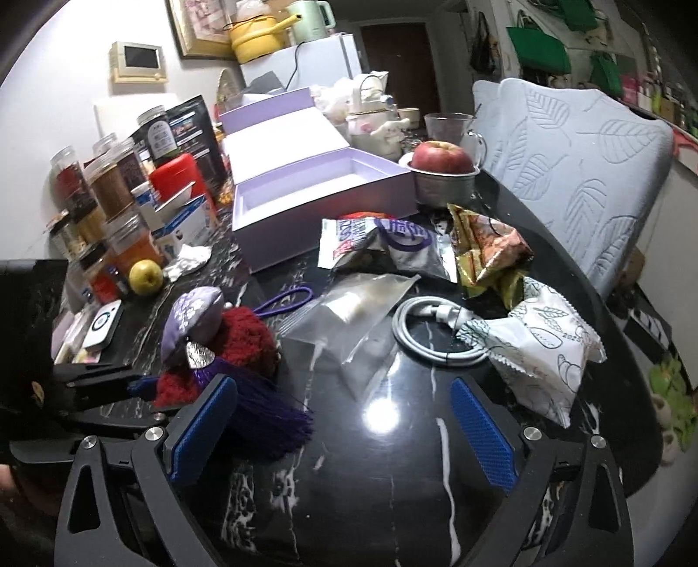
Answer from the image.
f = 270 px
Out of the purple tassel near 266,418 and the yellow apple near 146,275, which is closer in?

The purple tassel.

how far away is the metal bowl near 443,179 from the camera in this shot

Around 270 mm.

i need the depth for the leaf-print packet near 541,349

Around 108 mm.

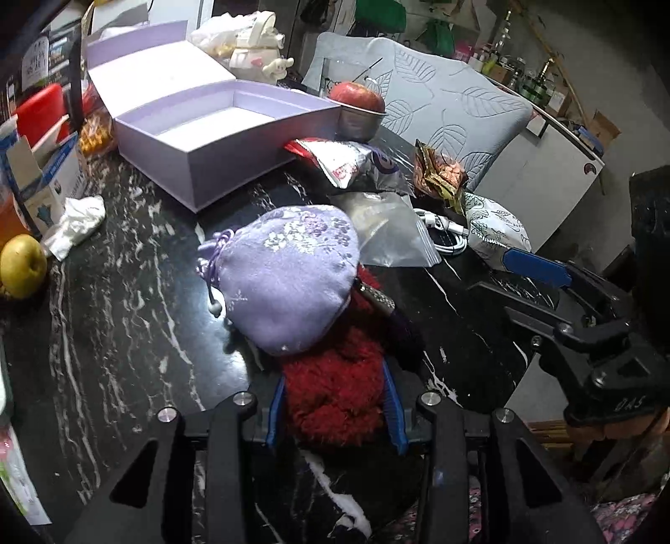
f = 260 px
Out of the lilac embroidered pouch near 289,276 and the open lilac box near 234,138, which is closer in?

The lilac embroidered pouch.

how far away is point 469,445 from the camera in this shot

Around 62 mm.

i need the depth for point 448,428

Around 62 mm.

